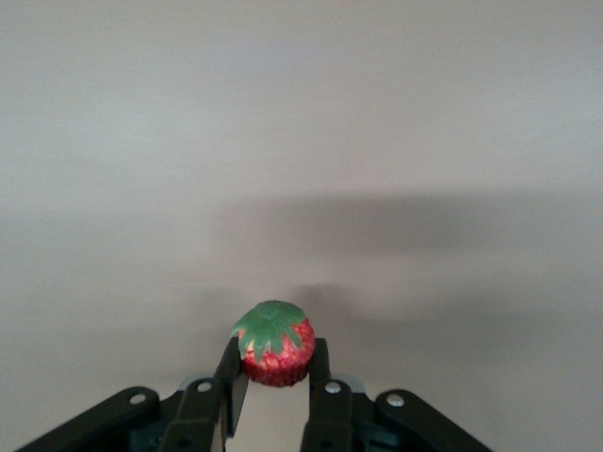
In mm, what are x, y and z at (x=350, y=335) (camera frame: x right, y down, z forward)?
(25, 58, 194)

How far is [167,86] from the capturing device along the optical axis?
0.176 meters

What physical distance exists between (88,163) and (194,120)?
0.059 m

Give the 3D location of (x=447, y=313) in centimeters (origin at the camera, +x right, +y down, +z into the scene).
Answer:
(7.5, 4.5, 19.2)

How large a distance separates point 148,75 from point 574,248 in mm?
230

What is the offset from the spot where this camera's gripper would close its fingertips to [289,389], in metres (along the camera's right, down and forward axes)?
(0.003, 0.029, 0.036)

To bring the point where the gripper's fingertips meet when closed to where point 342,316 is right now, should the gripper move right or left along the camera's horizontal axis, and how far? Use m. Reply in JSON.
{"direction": "right", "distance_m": 0.031}

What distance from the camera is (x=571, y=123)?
0.176 meters

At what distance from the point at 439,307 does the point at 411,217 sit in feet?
0.167

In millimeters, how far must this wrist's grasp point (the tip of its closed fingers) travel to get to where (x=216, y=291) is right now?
52

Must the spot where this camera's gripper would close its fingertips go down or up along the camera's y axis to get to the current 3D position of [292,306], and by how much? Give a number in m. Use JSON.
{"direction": "up", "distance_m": 0.027}

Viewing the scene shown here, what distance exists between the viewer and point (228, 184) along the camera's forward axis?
0.599 ft

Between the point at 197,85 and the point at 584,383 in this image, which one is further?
the point at 584,383

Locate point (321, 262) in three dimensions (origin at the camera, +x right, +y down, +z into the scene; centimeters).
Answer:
(0.9, 1.8, 18.8)

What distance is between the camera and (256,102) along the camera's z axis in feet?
0.579

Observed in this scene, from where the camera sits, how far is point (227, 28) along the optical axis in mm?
172

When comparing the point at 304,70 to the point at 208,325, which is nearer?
the point at 304,70

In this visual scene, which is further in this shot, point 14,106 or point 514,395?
point 514,395

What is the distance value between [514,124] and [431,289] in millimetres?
91

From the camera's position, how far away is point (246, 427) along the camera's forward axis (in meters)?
0.203

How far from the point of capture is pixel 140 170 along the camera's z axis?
182mm

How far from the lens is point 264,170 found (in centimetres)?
18.1

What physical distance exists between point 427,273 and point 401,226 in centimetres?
2.8

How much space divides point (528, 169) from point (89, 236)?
225 mm

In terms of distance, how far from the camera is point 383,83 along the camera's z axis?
0.572ft
